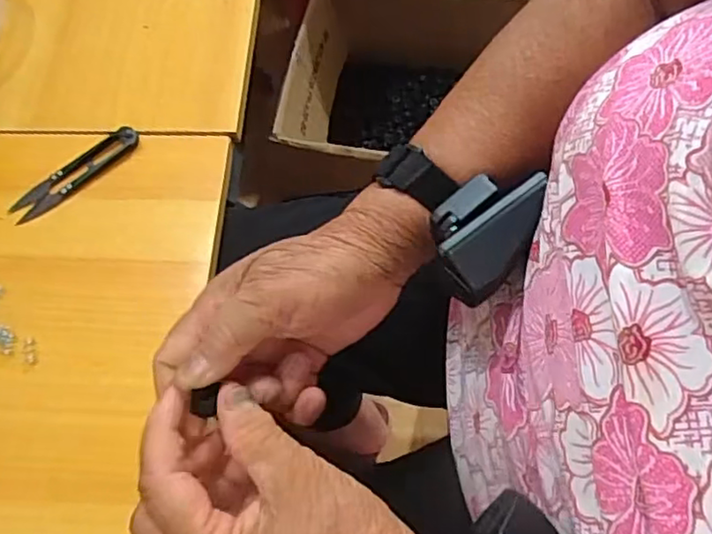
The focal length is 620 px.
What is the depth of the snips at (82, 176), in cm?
45.4
